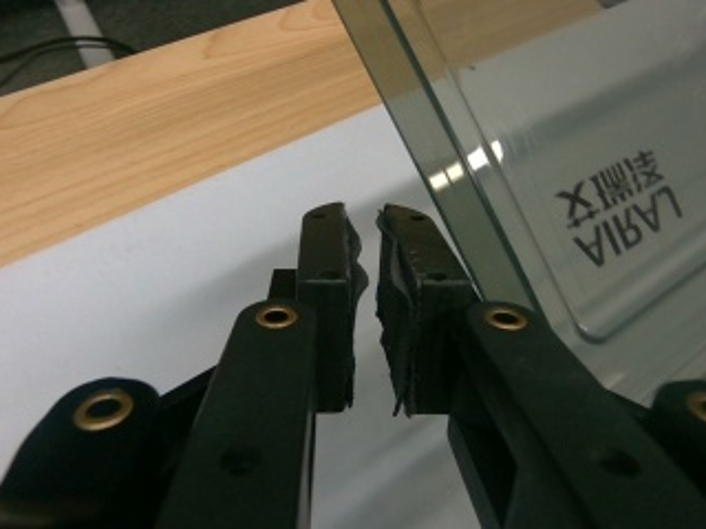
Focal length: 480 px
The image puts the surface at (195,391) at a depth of 7.1cm.
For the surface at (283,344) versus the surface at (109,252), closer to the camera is the surface at (283,344).
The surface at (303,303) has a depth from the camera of 8.1cm.
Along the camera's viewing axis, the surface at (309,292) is 8.1cm out.
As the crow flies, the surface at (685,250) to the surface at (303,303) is 15.0cm.
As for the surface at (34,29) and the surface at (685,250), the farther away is the surface at (34,29).
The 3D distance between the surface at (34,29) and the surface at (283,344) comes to 152.5cm.
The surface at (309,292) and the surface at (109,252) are 8.8cm apart.
